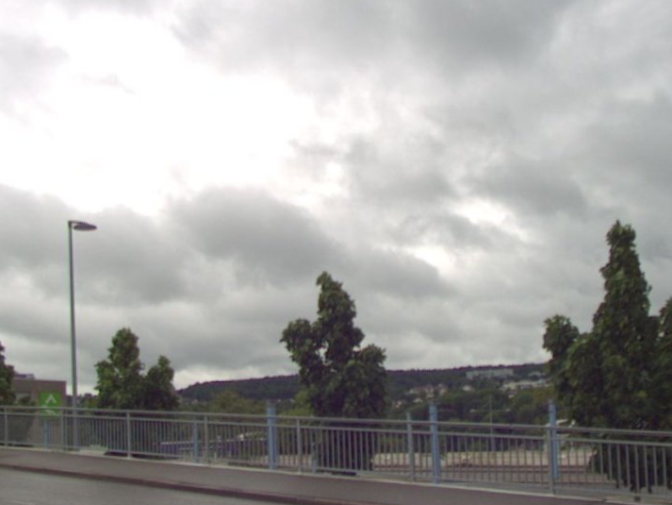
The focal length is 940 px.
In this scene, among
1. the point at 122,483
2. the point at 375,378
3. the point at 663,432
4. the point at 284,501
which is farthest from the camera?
the point at 375,378

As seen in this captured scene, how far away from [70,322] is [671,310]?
51.0 feet

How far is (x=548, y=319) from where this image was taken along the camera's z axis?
15.2 meters

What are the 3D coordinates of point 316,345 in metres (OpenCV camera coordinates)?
(-0.38, 1.76, 18.29)

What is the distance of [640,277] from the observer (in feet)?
48.0

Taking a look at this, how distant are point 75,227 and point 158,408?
19.4ft

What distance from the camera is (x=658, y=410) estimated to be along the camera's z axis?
46.1 ft

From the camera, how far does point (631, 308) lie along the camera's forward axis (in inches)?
561

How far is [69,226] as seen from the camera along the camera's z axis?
2474 centimetres

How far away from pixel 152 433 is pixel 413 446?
8.52 metres

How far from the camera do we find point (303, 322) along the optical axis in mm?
18106

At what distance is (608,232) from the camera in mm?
14784

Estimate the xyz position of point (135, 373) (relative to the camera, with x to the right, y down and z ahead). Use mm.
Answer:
(-4665, 2725, 21566)

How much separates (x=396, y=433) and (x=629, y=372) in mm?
3865

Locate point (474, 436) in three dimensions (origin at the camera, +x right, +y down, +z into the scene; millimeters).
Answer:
(2182, 2816, 14667)

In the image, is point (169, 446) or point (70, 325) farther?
point (70, 325)

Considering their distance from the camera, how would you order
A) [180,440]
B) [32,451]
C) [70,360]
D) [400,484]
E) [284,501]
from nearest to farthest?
1. [284,501]
2. [400,484]
3. [180,440]
4. [32,451]
5. [70,360]

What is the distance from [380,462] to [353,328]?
3145 millimetres

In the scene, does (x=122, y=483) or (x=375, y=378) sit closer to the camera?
(x=122, y=483)

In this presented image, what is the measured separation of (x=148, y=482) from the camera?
52.1 feet

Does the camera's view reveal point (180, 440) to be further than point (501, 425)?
Yes

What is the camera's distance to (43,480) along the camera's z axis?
55.0ft

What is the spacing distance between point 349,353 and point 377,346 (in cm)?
60
